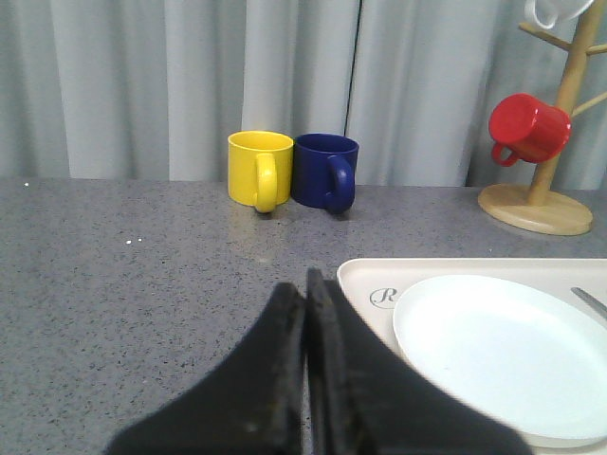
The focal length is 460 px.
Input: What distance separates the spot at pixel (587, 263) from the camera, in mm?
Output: I'd say 520 mm.
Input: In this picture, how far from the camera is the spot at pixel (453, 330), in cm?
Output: The depth is 41 cm.
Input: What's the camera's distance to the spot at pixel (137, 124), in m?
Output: The camera is 0.67 m from the spot at pixel (137, 124).
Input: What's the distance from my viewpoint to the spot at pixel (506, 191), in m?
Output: About 0.70 m from the camera.
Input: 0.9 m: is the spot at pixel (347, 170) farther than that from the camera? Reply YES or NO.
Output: NO
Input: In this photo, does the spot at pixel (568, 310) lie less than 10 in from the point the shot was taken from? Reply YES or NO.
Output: NO
